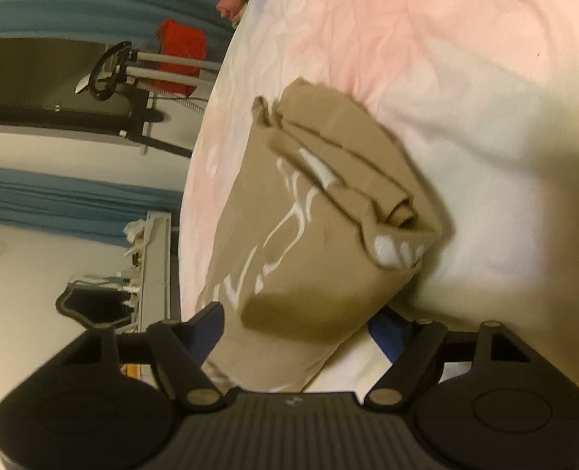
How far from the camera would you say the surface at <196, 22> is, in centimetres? approximately 115.9 centimetres
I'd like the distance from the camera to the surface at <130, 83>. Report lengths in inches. approximately 37.5 inches
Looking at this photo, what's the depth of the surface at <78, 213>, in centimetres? approximately 185.2 centimetres
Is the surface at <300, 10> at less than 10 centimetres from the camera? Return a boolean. false
